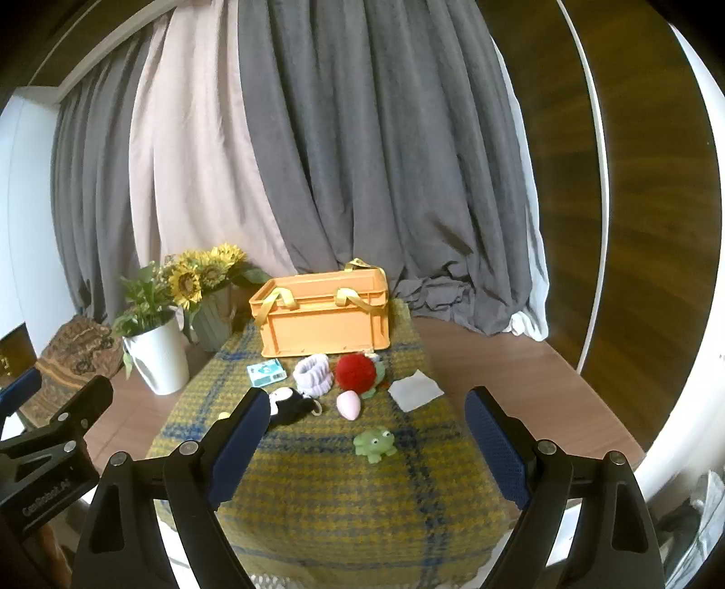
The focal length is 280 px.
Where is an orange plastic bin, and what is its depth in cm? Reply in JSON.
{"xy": [331, 311], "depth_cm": 57.2}
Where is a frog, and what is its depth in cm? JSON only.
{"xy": [376, 442], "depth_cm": 32.5}
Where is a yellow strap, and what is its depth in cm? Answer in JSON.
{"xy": [288, 299], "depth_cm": 54.0}
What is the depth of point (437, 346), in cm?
62.1
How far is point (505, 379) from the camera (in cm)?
47.7
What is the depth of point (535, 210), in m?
0.536
